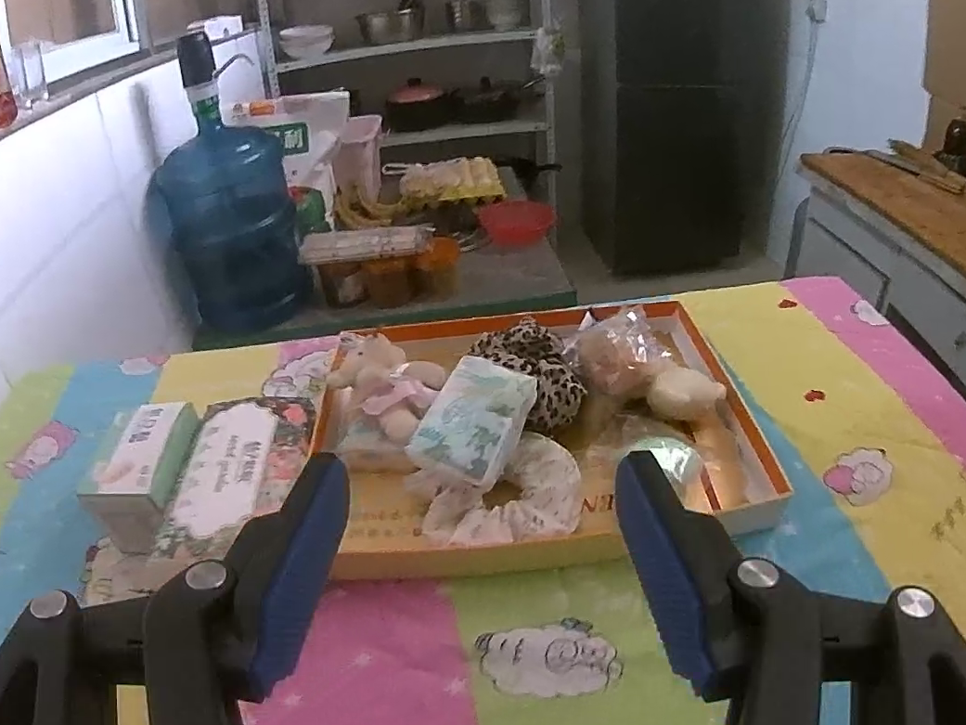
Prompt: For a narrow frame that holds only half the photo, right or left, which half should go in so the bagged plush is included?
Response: right

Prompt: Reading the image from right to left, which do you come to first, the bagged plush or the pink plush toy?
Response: the bagged plush

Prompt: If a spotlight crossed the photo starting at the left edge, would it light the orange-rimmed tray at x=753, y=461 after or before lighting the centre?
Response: after

